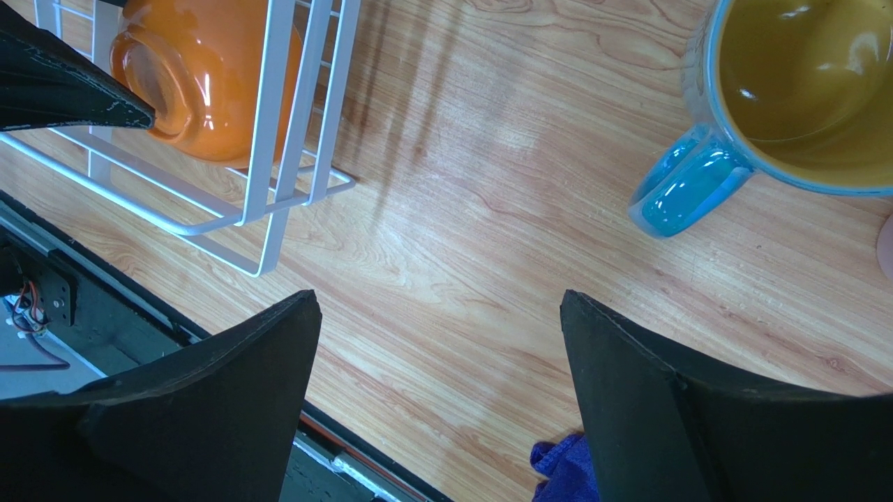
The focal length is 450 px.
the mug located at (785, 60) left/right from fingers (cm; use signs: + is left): -16.0
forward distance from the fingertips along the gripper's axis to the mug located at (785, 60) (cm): 11.7
